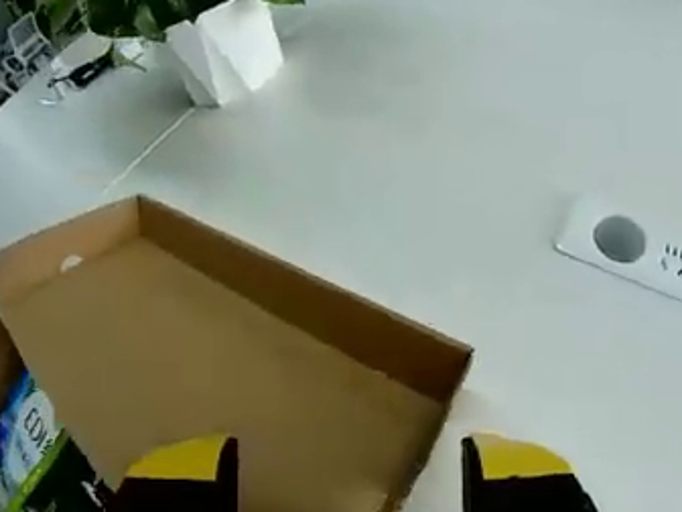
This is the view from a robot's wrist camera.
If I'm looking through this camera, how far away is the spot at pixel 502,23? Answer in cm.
46.6

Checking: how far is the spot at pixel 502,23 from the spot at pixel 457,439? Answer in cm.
49.6

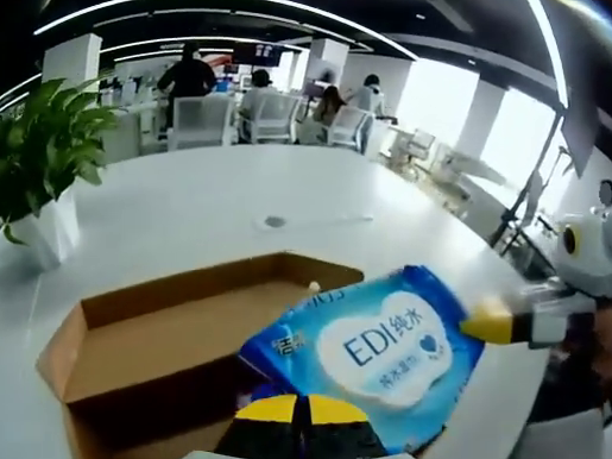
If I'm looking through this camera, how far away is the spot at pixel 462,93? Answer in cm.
359.4

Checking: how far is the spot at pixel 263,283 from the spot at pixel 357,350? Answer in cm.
24.4

